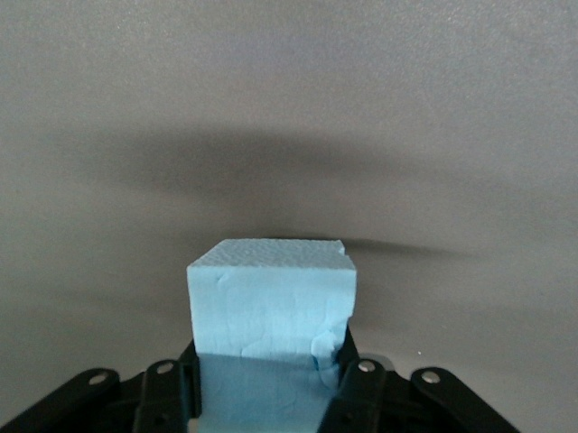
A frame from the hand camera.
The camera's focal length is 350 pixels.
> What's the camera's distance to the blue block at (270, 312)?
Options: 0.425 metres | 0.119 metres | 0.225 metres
0.119 metres
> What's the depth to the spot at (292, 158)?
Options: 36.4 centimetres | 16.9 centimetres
16.9 centimetres
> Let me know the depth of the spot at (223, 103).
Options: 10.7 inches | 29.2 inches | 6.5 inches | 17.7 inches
6.5 inches
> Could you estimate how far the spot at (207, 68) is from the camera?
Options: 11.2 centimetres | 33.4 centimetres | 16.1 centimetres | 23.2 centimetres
16.1 centimetres
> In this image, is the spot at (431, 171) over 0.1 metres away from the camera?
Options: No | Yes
Yes
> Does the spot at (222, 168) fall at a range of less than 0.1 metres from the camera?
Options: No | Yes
No
